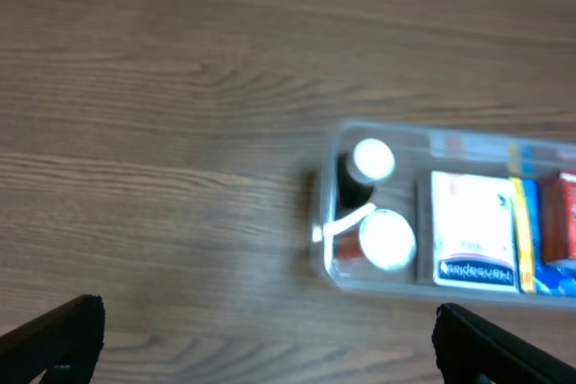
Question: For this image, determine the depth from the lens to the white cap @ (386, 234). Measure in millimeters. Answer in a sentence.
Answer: The white cap @ (386, 234) appears at a camera distance of 214 mm.

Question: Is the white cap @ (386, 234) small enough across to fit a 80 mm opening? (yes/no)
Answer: yes

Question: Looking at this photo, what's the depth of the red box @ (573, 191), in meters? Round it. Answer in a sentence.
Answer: Relative to the camera, the red box @ (573, 191) sits at a depth of 0.32 m.

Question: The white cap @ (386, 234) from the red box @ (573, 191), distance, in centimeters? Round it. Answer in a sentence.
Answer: The white cap @ (386, 234) and the red box @ (573, 191) sit about 23 cm from each other.

